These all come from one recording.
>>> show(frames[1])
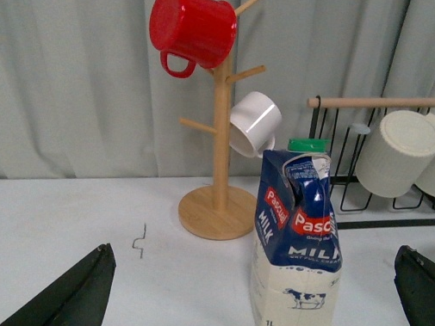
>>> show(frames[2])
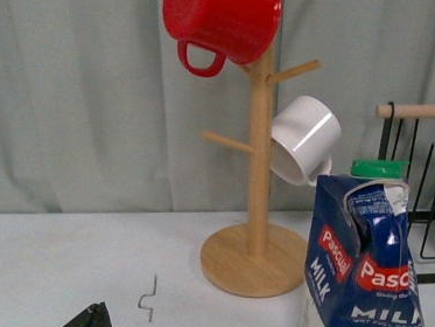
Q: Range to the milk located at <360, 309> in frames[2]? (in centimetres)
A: 25.9cm
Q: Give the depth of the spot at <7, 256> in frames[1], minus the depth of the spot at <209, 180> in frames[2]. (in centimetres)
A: -13.3cm
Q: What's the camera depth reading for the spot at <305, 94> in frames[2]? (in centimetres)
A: 51.1cm
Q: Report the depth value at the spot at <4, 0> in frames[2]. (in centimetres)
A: 48.5cm
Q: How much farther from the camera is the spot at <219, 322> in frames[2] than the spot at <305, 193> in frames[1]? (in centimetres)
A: 18.8cm
